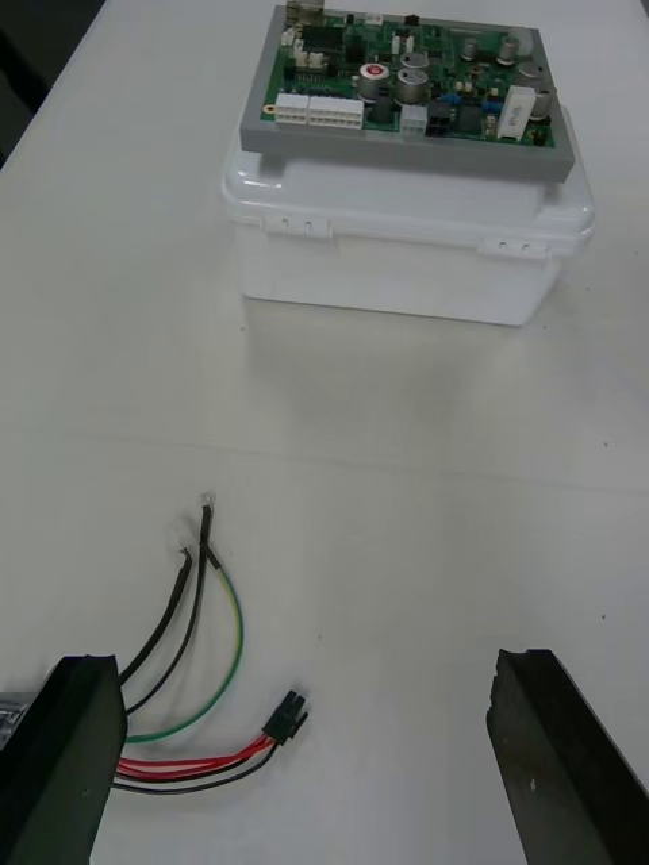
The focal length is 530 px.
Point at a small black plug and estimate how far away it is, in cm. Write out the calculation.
Position in the image: (290, 717)
Edges: (276, 710), (299, 727)
Span in the image = √((299 - 276)² + (727 - 710)²) = 29 px
True span ≈ 1.5 cm
Depth = focal length × true span / span in the image = 530 × 1.5 / 29 = 27.4 cm
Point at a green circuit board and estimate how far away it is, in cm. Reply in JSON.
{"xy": [344, 56], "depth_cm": 34.8}
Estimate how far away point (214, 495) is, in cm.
35.2
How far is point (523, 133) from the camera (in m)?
0.315
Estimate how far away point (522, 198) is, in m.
0.329
